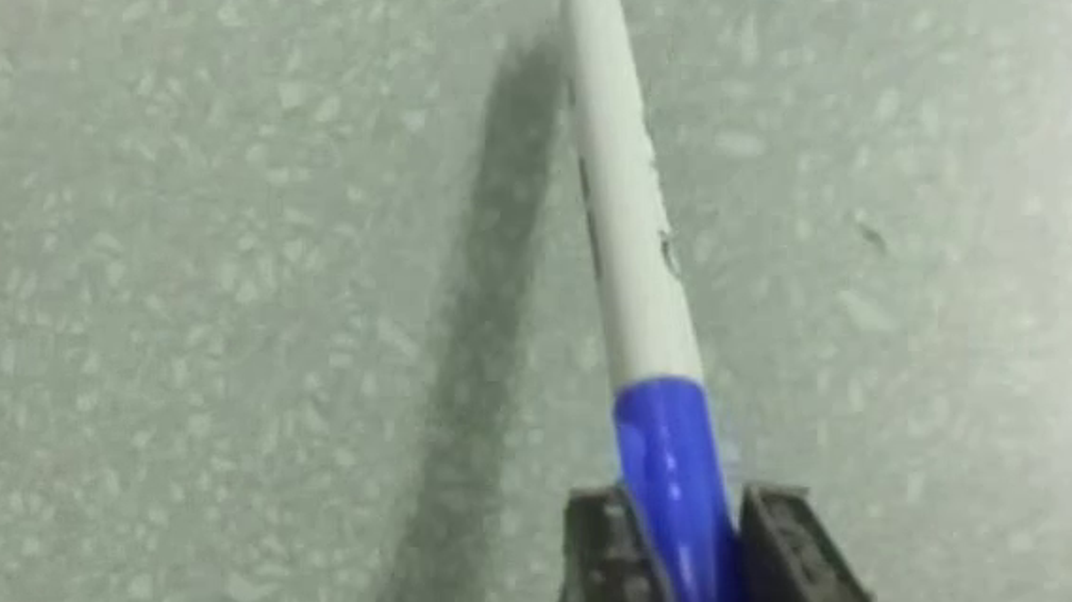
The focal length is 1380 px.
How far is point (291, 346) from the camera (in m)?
0.237
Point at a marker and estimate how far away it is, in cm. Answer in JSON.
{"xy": [646, 319], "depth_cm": 18.1}
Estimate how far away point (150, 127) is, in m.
0.246
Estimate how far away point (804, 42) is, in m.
0.236
